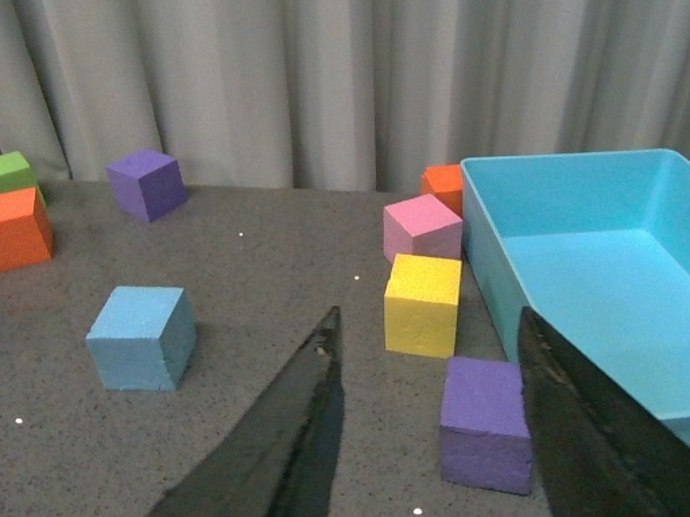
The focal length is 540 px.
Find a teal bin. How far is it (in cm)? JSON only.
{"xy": [648, 264], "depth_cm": 56.7}
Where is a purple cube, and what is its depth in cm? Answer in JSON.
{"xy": [487, 453], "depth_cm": 34.1}
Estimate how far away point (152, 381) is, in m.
0.43
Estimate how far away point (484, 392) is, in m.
0.36
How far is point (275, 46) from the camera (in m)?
0.65
